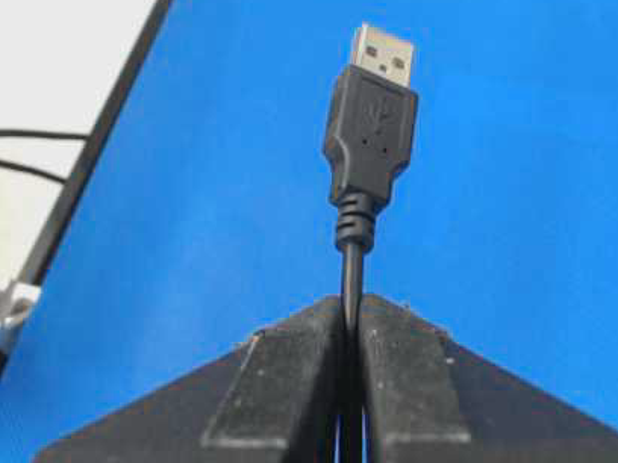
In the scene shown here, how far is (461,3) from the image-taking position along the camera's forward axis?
341 millimetres

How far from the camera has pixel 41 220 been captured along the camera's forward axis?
0.330m

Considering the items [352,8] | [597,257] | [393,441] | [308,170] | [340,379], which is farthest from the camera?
[352,8]

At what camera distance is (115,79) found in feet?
1.143

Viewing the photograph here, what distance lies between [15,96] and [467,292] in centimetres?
17.6

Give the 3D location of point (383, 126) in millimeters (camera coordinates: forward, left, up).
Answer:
(155, -12, 16)

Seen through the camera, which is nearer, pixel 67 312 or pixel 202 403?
pixel 202 403

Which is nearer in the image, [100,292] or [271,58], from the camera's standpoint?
[100,292]

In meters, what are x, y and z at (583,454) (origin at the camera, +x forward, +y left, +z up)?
(0.086, -0.025, -0.020)

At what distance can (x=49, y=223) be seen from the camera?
324mm

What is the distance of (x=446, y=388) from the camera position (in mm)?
106

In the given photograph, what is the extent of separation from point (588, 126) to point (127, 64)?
0.521 feet

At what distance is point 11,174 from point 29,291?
0.163ft

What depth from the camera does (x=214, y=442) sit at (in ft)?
0.303

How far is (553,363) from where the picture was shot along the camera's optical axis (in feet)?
0.903

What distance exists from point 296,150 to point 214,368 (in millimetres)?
209

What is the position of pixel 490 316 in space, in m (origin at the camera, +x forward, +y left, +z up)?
(0.284, -0.053, -0.025)

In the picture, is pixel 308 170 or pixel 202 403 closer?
pixel 202 403

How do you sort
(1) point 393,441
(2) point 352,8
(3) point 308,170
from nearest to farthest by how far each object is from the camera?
1. (1) point 393,441
2. (3) point 308,170
3. (2) point 352,8

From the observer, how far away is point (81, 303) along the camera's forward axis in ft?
0.989

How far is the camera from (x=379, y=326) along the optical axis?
0.425ft

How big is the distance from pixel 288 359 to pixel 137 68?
251 millimetres

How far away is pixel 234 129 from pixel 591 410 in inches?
5.70
